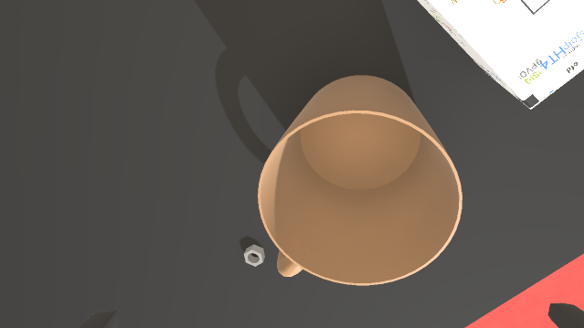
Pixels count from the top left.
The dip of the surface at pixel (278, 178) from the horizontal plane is 86 deg.
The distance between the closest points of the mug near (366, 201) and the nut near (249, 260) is 0.048 m.
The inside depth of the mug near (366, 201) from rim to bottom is 0.080 m.
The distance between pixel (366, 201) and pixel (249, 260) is 0.100 m.
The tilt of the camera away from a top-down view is 27 deg.
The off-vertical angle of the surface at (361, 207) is 4 deg.
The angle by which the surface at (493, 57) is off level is 1 deg.
